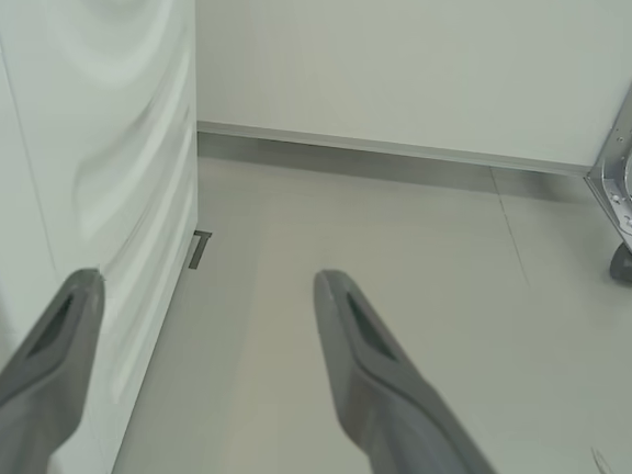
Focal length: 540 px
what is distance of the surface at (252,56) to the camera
818 millimeters

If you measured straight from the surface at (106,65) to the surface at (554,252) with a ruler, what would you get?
710 millimeters

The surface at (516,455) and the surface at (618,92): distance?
535 millimeters

